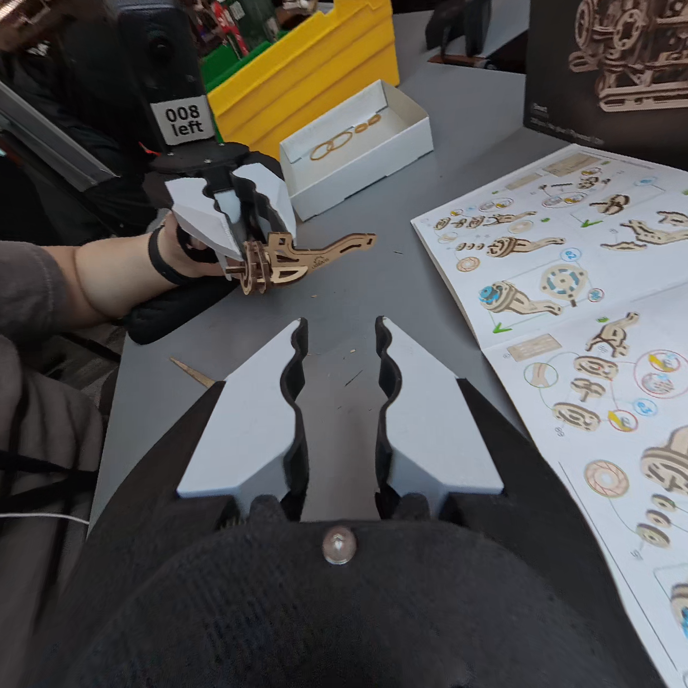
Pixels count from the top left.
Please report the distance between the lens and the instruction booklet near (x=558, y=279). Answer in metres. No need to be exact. I'd estimate 0.17 m.
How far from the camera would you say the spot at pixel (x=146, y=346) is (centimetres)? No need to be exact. Close to 35 cm.
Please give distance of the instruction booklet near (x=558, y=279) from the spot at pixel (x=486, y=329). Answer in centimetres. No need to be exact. Around 5 cm.
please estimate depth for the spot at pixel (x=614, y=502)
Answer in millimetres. 122 mm or so.
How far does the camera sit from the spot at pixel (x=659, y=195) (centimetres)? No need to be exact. I'd say 16 cm.
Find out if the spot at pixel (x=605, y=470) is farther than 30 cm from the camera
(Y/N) N
